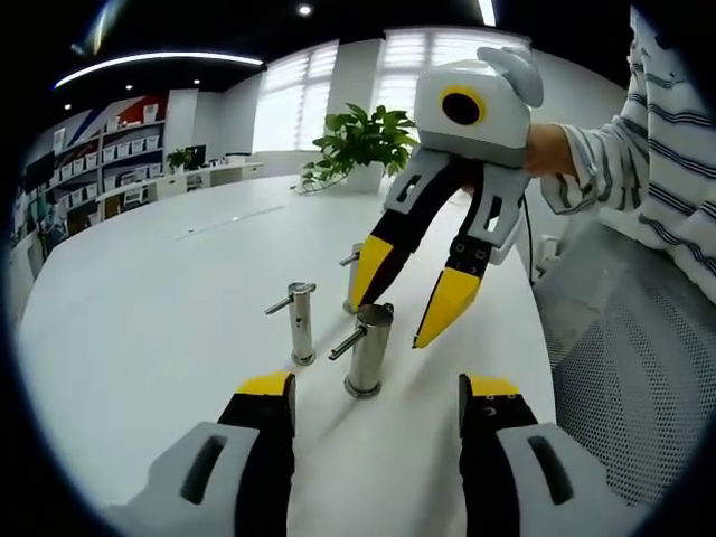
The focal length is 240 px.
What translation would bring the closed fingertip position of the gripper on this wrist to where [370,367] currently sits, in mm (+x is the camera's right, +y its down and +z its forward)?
(-5, -6, 12)

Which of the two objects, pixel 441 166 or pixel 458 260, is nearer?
pixel 458 260

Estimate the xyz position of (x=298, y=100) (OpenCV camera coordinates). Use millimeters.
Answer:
(-1107, -2580, 2709)

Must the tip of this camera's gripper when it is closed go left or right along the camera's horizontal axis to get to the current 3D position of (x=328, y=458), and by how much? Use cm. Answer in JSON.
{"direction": "left", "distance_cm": 2.8}

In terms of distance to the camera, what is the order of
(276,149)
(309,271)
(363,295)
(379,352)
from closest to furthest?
(379,352) → (363,295) → (309,271) → (276,149)

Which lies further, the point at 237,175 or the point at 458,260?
the point at 237,175

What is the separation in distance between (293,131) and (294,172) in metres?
0.67

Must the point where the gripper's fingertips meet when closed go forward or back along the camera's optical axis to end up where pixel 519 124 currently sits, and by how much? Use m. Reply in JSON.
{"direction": "back", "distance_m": 0.019}

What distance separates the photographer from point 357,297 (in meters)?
0.14

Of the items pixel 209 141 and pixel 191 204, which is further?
pixel 209 141

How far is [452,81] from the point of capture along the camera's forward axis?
0.306 feet

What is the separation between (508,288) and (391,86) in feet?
9.18

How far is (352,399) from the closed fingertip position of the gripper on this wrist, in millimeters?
38

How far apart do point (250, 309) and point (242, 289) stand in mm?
39

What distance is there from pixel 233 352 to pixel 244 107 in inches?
196.66

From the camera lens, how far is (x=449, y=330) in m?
0.22

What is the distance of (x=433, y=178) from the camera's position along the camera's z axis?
0.14m

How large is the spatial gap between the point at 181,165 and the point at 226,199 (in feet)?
9.11

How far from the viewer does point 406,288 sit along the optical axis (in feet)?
0.91

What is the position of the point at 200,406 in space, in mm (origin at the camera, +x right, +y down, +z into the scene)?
(-112, 87, 106)

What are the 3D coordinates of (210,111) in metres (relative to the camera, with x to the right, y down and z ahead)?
(-3.519, -3.534, 3.329)

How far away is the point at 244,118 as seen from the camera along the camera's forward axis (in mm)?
3269

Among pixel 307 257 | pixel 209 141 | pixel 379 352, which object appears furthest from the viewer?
pixel 209 141

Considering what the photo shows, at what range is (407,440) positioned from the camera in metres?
0.12

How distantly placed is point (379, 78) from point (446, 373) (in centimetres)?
305.7

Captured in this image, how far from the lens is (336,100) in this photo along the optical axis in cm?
241.6

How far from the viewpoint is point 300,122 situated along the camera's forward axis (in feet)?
9.30
